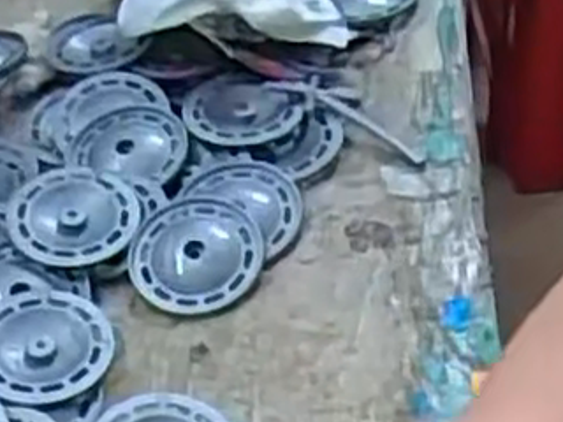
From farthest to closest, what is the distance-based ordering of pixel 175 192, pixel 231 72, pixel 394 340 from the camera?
pixel 231 72
pixel 175 192
pixel 394 340

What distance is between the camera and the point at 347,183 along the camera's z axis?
0.537 metres

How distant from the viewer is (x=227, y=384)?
46.7 centimetres

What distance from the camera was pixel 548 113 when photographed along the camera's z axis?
136.4cm

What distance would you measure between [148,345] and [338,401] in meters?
0.085

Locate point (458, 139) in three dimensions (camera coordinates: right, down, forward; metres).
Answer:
(0.080, -0.032, 0.552)

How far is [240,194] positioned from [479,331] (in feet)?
0.413

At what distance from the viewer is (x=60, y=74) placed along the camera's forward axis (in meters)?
0.609

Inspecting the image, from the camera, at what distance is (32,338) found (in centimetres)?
47.6

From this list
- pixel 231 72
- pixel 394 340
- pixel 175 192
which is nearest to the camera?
pixel 394 340

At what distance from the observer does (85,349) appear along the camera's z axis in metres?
0.476

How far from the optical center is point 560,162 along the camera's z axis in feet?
4.669

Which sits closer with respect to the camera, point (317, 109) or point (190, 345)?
point (190, 345)

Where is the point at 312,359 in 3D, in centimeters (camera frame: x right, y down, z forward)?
(1.2, 5.8, 46.9)

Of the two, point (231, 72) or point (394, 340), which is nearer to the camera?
point (394, 340)

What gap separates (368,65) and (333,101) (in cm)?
3.6

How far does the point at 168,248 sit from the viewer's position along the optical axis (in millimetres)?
513

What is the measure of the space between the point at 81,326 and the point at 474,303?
0.520 ft

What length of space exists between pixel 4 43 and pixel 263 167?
0.579ft

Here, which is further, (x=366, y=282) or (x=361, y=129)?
(x=361, y=129)

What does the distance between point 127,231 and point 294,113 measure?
0.101 meters

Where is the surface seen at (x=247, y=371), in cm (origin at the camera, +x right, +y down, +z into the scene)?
(-1.4, 6.4, 46.9)

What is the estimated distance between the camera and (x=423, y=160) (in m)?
0.541
